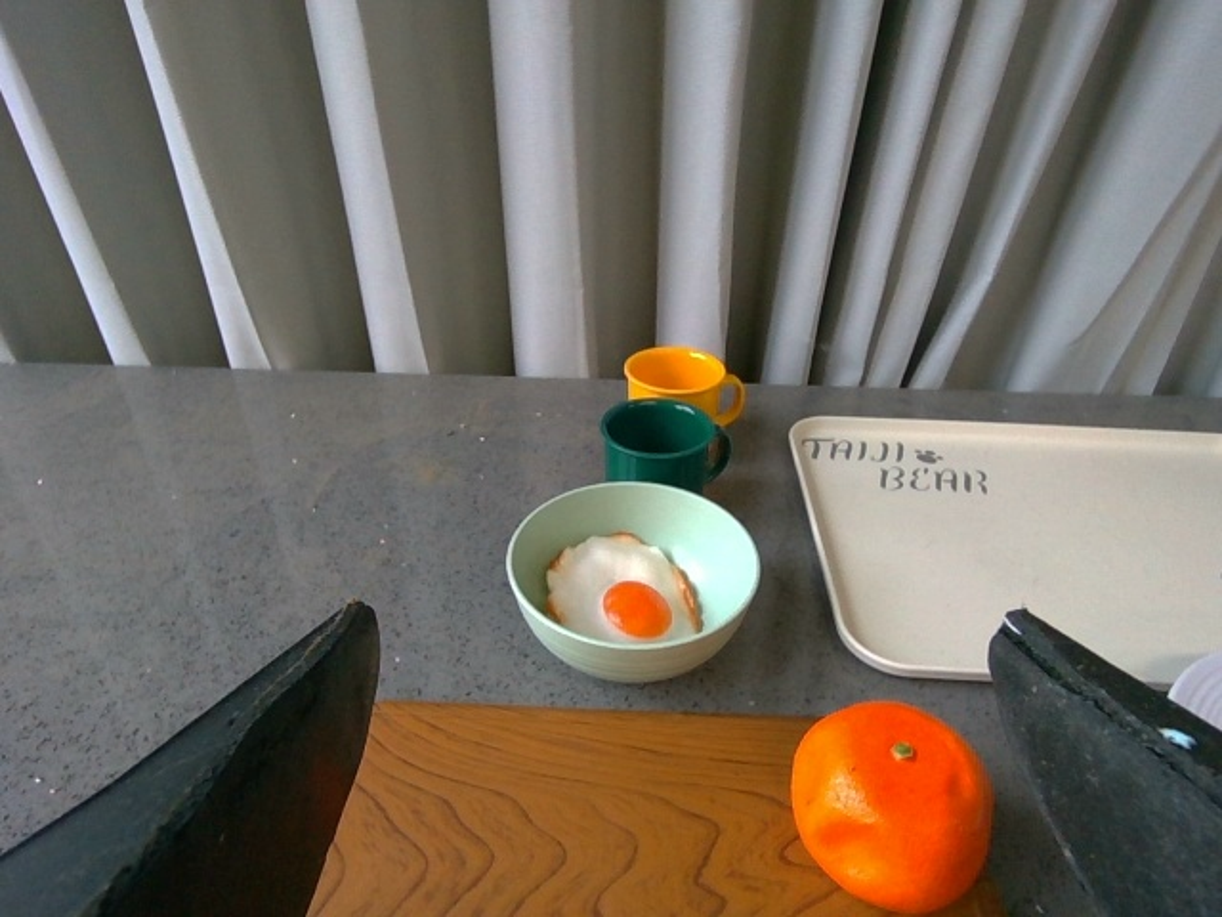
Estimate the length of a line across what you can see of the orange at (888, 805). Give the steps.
Actual size: about 7.0 cm
Edges: (790, 795), (991, 817)
Size in pixels = sqrt((991 - 790)^2 + (817 - 795)^2) = 202 px
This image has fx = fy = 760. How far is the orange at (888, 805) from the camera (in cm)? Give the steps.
Distance = focal length * actual size / size in pixels = 760 * 7.0 / 202 = 26.3 cm
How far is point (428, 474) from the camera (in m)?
0.55
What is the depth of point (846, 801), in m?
0.27
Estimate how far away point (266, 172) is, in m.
0.61
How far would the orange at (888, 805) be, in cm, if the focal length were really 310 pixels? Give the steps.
Distance = focal length * actual size / size in pixels = 310 * 7.0 / 202 = 10.7 cm
